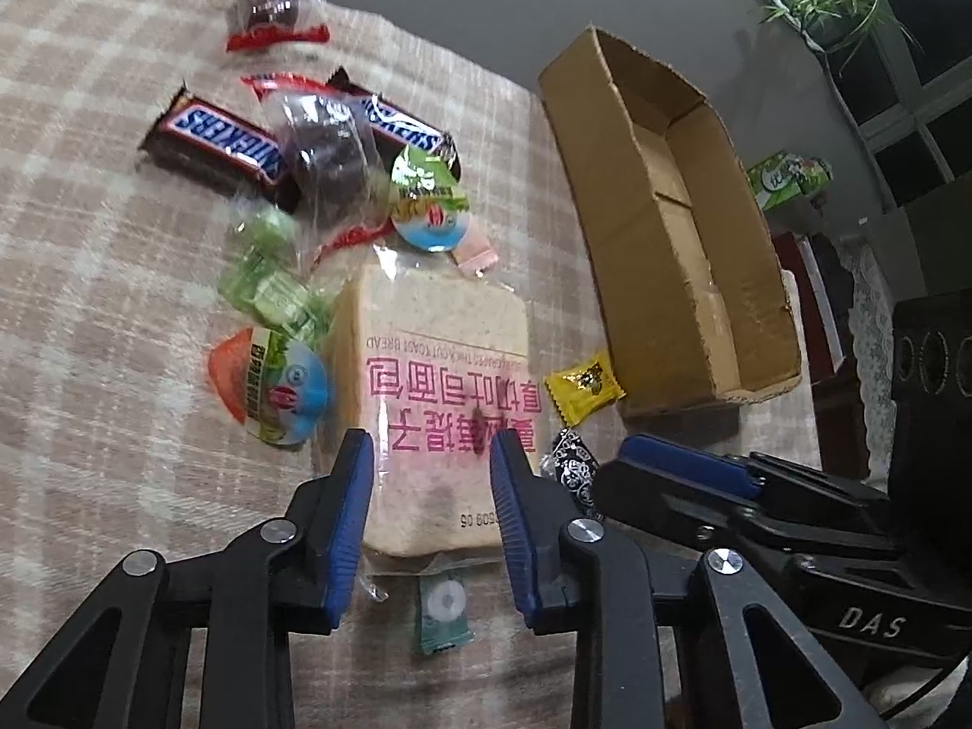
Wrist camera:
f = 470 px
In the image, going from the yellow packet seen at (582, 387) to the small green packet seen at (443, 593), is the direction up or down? down
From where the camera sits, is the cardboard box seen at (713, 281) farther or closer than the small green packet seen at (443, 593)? farther
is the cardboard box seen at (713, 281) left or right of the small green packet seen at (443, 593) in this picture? right
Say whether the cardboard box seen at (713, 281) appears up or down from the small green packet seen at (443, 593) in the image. up
